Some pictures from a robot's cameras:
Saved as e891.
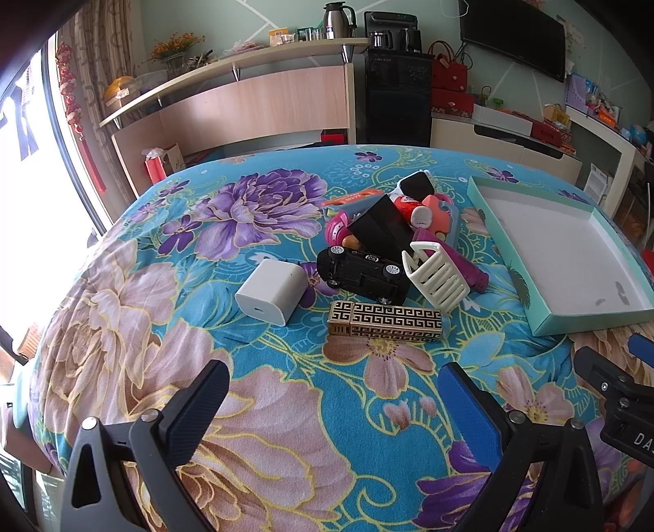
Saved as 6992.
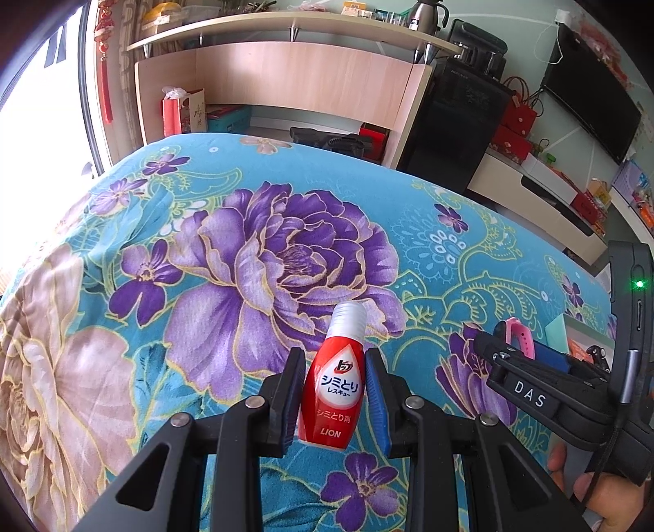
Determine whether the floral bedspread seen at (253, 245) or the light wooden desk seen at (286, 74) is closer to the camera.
The floral bedspread.
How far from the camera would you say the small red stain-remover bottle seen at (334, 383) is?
Roughly 9.6 cm.
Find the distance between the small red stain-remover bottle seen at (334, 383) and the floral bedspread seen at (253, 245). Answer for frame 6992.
Roughly 13.4 cm.
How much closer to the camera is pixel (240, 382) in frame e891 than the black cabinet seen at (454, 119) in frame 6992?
65.9 cm.
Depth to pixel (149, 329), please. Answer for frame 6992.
Roughly 13.4 cm.
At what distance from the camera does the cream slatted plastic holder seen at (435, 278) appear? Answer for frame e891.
Roughly 15.9 cm.
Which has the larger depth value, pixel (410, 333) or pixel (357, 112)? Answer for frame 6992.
Pixel (357, 112).
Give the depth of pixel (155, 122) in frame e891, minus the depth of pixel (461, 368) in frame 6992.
84.3 cm.
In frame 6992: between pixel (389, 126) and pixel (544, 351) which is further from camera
Pixel (389, 126).
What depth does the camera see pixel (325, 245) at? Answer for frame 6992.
Roughly 20.5 cm.
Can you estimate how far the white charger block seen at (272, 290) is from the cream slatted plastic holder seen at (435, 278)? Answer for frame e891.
Roughly 11.3 cm.
